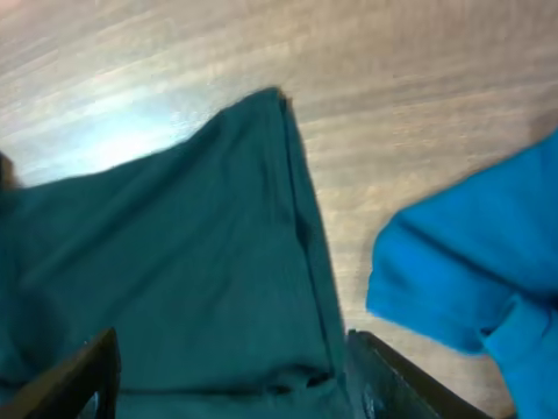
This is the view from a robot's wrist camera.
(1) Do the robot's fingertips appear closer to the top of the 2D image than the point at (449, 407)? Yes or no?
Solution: Yes.
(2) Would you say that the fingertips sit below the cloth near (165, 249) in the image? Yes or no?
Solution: Yes.
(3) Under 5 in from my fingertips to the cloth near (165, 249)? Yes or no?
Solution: no
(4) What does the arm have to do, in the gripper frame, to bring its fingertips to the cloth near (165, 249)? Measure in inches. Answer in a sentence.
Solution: The TCP reaches the cloth near (165, 249) after a tool-frame translation of 2.7 in to the left, 4.1 in down and 8.8 in forward.
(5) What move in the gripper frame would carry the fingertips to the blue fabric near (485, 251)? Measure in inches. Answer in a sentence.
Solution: Measured from the fingertips in the end effector's frame, the blue fabric near (485, 251) lies 6.0 in to the right, 2.0 in down and 5.2 in forward.
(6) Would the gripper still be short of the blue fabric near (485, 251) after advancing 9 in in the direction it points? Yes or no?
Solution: no
